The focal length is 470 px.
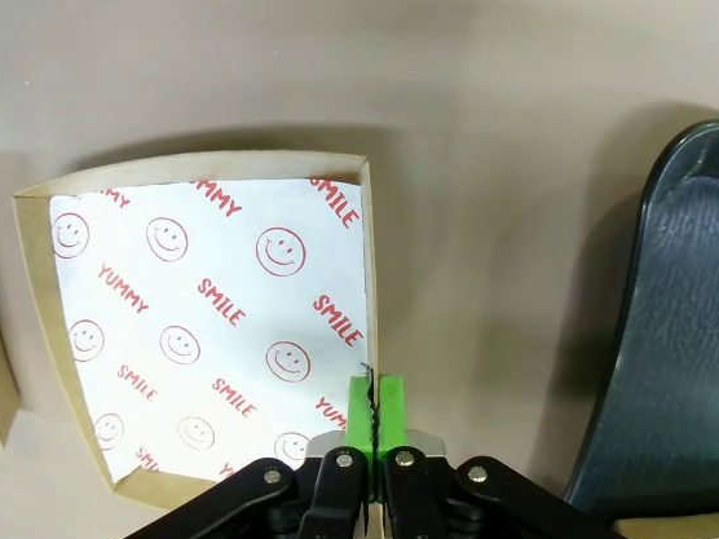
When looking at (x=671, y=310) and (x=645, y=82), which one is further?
(x=671, y=310)

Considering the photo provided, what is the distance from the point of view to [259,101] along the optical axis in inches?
5.66

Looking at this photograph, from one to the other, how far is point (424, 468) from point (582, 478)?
0.12 meters

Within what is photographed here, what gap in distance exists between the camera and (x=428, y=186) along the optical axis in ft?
0.48

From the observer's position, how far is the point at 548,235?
146 millimetres

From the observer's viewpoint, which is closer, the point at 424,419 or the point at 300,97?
the point at 300,97

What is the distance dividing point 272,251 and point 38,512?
293 mm

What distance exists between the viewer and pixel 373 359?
0.487 ft

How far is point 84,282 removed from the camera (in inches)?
6.23

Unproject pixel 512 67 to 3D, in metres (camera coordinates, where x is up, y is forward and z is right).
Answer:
(0.063, 0.131, 0.047)

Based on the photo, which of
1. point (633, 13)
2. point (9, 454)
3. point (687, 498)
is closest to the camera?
point (633, 13)

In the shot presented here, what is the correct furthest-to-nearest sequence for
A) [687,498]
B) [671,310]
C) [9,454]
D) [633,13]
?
[9,454]
[687,498]
[671,310]
[633,13]

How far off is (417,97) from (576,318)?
9.4cm

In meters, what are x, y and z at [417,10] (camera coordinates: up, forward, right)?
(0.079, 0.128, 0.017)

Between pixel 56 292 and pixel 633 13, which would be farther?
pixel 56 292

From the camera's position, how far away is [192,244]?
0.495 feet

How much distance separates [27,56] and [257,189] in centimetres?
12.4

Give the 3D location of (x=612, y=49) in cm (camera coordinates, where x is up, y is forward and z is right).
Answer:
(7.1, 12.3, 8.0)

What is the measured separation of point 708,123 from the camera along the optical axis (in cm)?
10.3

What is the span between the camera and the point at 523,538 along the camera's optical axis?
0.258 feet

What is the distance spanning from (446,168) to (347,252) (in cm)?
4.1

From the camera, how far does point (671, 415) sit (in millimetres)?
159

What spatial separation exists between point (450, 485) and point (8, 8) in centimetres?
24.1
